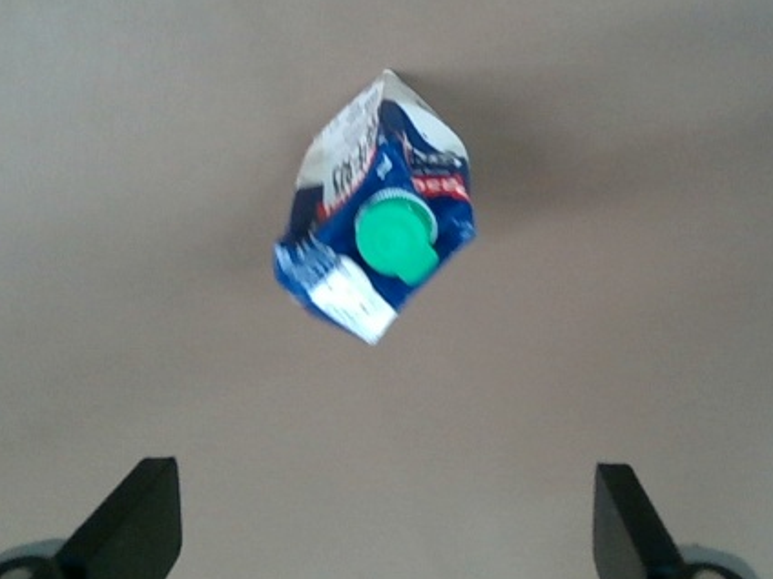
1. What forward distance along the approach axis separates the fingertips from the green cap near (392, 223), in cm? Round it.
Looks like 13 cm.
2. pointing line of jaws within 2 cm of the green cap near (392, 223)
No
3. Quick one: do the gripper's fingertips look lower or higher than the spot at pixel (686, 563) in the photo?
The gripper's fingertips are higher in the photo.
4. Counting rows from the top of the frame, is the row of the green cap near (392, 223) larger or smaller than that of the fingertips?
The row number is smaller for the green cap near (392, 223).
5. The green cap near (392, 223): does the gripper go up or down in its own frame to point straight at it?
Move up.
